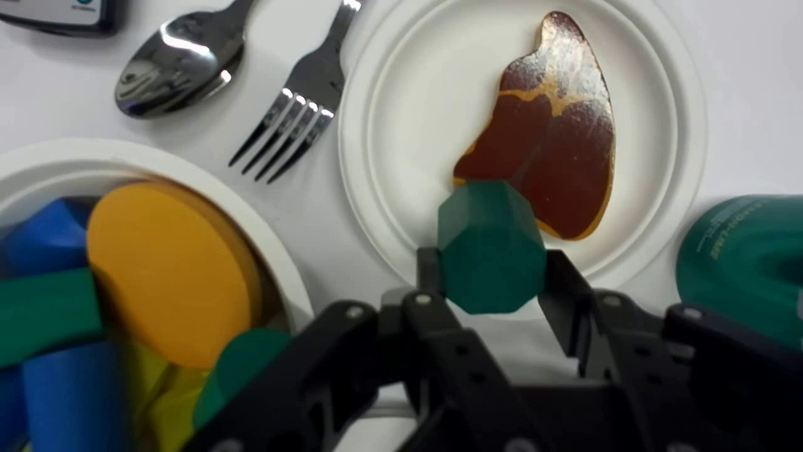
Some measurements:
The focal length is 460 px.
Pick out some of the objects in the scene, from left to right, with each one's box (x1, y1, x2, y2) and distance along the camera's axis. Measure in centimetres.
- green block: [0, 268, 102, 367], 15.7 cm
- white plate: [0, 139, 314, 331], 15.5 cm
- blue block: [0, 367, 28, 452], 15.8 cm
- blue block: [3, 200, 91, 277], 16.8 cm
- blue block: [22, 342, 134, 452], 15.5 cm
- orange round block: [87, 183, 262, 370], 15.7 cm
- yellow block: [114, 336, 170, 434], 18.0 cm
- metal spoon: [115, 0, 254, 118], 18.5 cm
- yellow block: [145, 368, 208, 452], 18.1 cm
- green block: [193, 328, 292, 429], 13.3 cm
- metal fork: [229, 0, 364, 184], 20.0 cm
- white plate: [339, 0, 707, 288], 19.8 cm
- green block: [438, 181, 546, 314], 15.3 cm
- brown toy steak: [454, 11, 615, 240], 18.9 cm
- green plastic bottle: [676, 195, 803, 349], 16.4 cm

